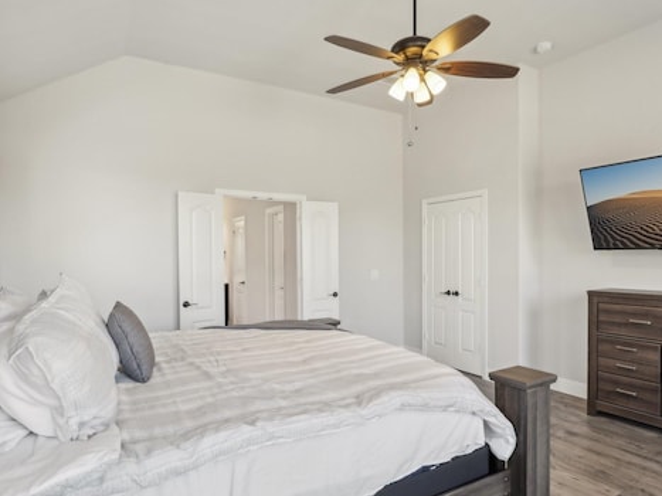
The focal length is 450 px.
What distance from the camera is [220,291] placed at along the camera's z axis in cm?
463

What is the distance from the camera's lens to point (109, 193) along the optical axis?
14.1 feet

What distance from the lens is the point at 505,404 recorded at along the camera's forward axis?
1.79m

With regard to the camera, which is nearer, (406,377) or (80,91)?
(406,377)

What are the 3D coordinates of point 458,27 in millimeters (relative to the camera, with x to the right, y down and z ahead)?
(639, -1097, 2188)

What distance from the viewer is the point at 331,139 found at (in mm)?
5376

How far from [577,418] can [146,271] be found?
4019 millimetres

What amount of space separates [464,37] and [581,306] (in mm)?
2848

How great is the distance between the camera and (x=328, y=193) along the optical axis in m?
5.35

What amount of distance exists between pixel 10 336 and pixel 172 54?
3606 mm

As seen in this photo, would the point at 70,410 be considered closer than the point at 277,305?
Yes

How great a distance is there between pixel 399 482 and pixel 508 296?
10.4 feet

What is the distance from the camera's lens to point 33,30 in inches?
120

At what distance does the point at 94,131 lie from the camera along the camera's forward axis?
14.0 ft

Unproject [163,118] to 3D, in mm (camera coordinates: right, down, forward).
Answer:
(-1593, -1249, 4511)

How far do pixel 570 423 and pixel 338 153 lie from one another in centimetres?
372

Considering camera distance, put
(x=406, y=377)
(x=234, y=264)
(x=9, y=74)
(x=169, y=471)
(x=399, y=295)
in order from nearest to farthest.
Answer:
(x=169, y=471), (x=406, y=377), (x=9, y=74), (x=399, y=295), (x=234, y=264)

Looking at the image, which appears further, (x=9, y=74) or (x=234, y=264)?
(x=234, y=264)

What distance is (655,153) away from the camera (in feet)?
11.2

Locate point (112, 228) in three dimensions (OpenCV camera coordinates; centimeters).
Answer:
(-197, -17, 431)

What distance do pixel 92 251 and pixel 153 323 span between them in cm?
84

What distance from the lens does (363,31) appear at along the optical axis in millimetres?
3683

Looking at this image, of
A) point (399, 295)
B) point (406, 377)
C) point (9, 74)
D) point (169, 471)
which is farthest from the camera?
point (399, 295)
